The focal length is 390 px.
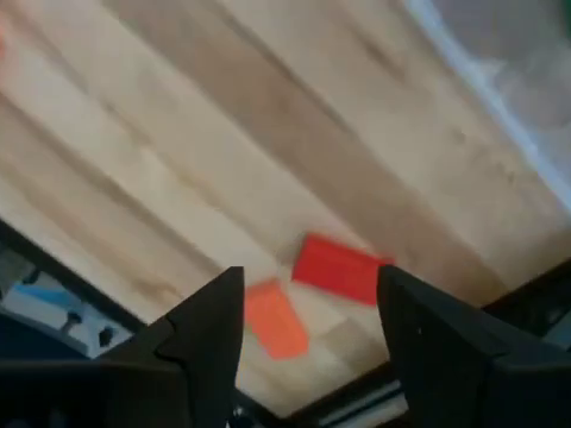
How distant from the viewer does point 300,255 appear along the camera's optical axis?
259 mm

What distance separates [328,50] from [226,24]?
57 mm

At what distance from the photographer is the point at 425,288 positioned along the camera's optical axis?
0.090 meters

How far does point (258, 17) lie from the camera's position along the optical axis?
202 millimetres

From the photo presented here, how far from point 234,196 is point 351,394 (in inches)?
7.39

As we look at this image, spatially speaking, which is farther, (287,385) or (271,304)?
(287,385)

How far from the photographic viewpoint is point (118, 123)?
0.242 meters

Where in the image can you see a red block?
(342, 268)

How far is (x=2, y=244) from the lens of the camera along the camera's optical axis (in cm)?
30.0

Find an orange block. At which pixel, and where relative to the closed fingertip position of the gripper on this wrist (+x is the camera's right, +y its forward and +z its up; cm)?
(274, 320), offset (-1.7, 18.2, -6.1)

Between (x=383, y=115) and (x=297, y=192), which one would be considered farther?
(x=297, y=192)

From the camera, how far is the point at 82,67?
227 mm

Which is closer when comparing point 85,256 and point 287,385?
point 85,256

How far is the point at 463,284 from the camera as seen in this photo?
0.268 metres

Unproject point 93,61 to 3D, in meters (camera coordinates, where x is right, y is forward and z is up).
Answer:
(-0.113, 0.224, 0.090)

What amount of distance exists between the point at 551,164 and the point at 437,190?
62mm

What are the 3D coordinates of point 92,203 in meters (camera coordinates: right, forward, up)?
(-0.139, 0.275, 0.007)

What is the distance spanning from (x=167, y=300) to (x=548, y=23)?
30.3 centimetres

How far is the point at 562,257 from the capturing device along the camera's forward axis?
24.6 cm
